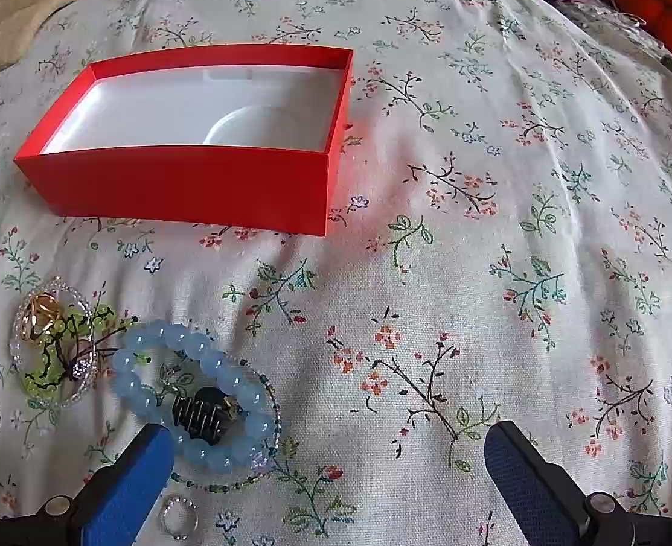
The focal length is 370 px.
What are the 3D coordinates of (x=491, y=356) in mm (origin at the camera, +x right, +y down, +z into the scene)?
(71, 36, 156)

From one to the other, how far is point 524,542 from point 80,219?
0.29 meters

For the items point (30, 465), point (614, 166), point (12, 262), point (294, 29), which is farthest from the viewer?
point (294, 29)

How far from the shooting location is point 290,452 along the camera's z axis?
13.5 cm

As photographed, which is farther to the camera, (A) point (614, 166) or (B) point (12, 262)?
(A) point (614, 166)

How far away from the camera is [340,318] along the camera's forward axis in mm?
161

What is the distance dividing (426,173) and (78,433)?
0.23 m

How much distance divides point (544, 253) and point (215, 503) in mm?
204

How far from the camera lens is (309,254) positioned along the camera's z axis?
7.11 inches

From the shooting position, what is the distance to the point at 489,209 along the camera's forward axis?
0.643ft

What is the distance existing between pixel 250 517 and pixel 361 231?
0.462ft

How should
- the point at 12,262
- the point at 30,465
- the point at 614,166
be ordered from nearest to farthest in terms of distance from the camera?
the point at 30,465 → the point at 12,262 → the point at 614,166

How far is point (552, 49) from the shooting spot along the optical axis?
0.28m

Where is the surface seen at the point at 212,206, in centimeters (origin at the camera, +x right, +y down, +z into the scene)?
(-6.0, -3.4, 17.4)

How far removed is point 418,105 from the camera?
0.24 m

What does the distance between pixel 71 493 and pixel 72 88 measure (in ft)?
0.77

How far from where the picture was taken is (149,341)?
15.4cm

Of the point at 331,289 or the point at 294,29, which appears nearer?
the point at 331,289

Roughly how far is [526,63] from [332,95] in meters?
0.23

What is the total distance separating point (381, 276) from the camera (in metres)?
0.17

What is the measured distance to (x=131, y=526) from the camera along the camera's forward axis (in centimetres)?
6.4

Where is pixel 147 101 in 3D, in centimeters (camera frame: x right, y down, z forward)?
(-11.2, -10.8, 18.9)

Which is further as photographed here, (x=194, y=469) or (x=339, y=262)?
(x=339, y=262)
